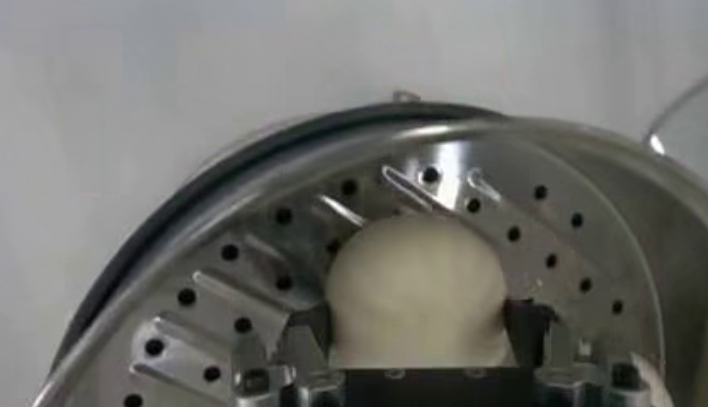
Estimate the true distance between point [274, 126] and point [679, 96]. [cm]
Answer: 32.0 cm
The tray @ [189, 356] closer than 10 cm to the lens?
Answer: nope
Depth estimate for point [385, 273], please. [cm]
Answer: 23.0 cm
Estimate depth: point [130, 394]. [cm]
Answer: 22.4 cm
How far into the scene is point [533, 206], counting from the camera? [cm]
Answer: 25.0 cm
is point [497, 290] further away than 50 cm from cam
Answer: nope
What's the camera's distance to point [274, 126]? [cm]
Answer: 35.6 cm
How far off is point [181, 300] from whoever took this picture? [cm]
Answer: 22.0 cm
